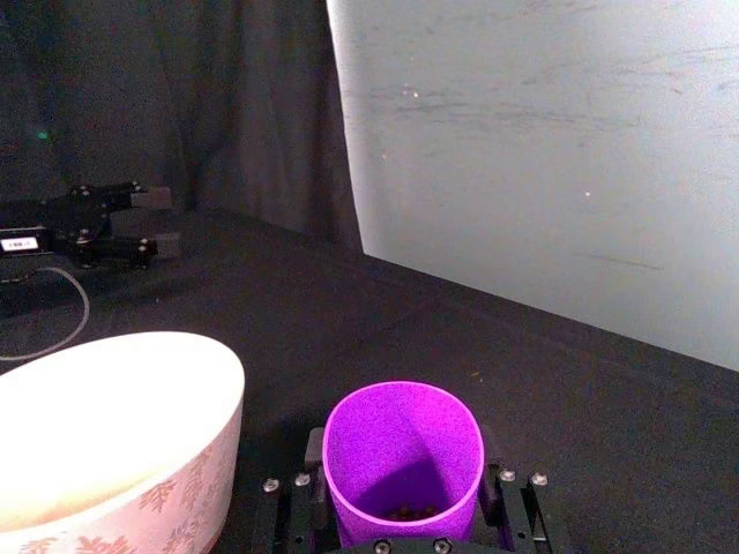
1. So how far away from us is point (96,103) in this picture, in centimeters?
Somewhere near 72.6 cm.
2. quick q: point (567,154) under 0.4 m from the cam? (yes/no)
No
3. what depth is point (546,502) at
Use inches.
Looks like 5.1 in.
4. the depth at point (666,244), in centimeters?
Looks like 59.1 cm.
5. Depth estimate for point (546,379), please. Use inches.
About 12.7 in from the camera.
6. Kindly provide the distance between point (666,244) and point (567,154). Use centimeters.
Around 17.9 cm, point to point.
